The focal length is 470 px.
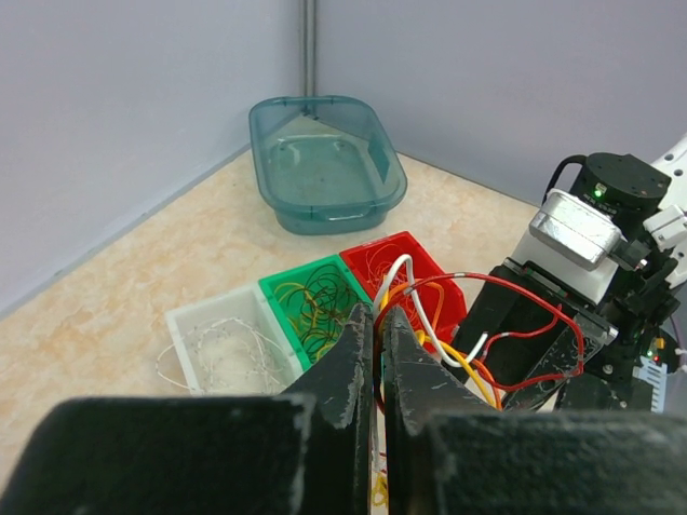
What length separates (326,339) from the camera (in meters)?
0.63

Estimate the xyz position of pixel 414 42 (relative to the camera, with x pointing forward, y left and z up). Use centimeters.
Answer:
(91.2, -14.1, 42.6)

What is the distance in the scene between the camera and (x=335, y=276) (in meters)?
0.66

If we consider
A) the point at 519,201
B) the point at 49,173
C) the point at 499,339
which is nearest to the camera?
the point at 499,339

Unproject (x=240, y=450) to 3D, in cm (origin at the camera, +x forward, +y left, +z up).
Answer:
(3.2, 0.7, -1.3)

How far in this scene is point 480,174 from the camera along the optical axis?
1.00 m

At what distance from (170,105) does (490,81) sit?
1.913 ft

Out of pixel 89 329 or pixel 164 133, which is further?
pixel 164 133

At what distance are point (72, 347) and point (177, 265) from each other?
7.15 inches

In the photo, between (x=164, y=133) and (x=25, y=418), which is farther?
(x=164, y=133)

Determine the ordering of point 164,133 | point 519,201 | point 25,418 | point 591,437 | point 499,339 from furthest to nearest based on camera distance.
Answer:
point 519,201 → point 164,133 → point 25,418 → point 499,339 → point 591,437

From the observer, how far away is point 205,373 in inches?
24.18

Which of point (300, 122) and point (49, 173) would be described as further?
point (300, 122)

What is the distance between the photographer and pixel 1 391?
59.3 centimetres

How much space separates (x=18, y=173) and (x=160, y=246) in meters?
0.21

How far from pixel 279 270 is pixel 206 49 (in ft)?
1.33

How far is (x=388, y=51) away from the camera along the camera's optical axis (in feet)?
3.12

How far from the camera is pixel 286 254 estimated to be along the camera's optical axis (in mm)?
776

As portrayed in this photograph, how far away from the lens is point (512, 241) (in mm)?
825

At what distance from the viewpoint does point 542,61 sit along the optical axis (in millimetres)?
802

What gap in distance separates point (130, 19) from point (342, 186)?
42.8 centimetres

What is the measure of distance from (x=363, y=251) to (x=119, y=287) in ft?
1.20

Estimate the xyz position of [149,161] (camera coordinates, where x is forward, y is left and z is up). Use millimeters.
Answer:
(810, 325, 162)
